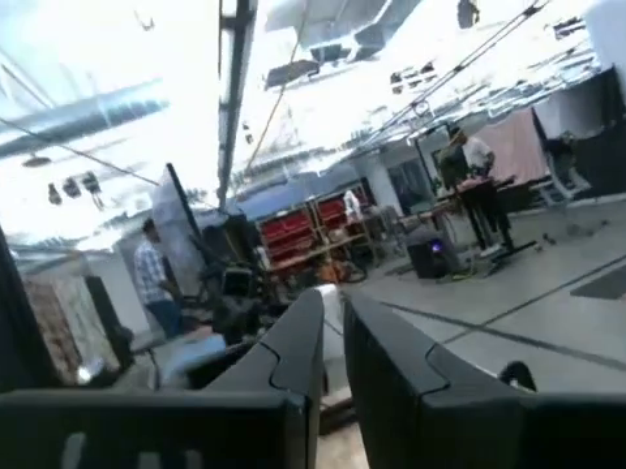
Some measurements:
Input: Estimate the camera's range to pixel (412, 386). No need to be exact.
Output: 6 centimetres
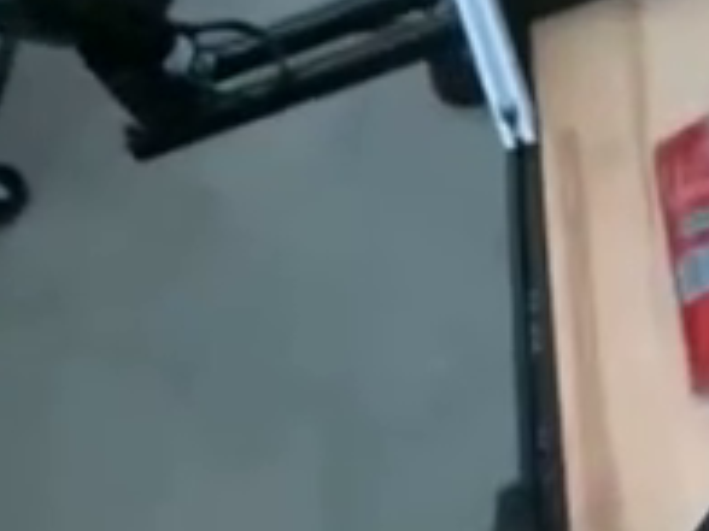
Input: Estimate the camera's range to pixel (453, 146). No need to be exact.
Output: 213 centimetres
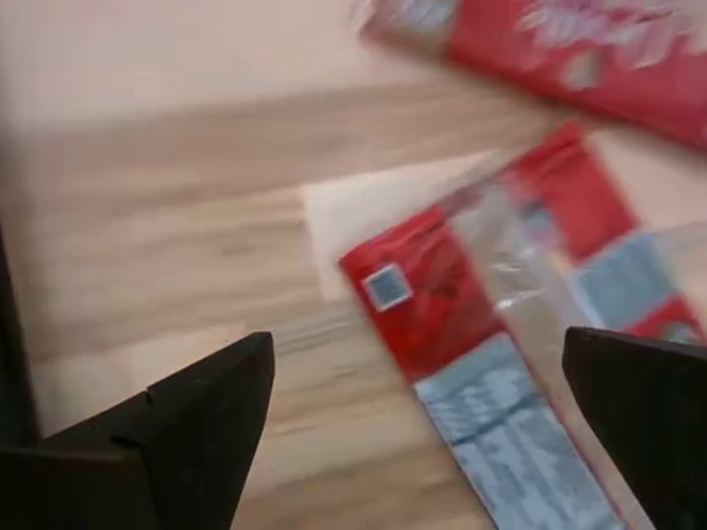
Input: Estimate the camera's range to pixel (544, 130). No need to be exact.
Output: 20 centimetres
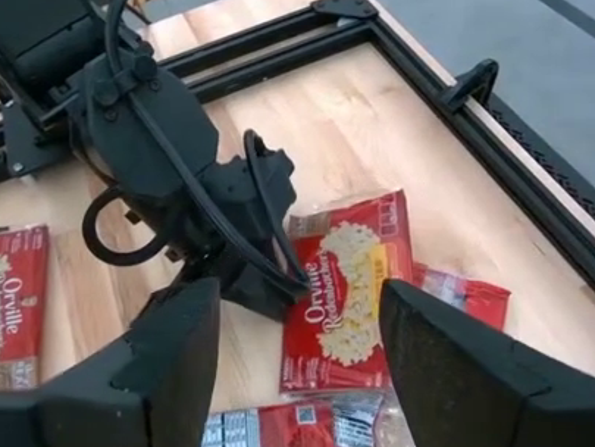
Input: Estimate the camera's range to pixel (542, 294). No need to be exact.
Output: 39 centimetres
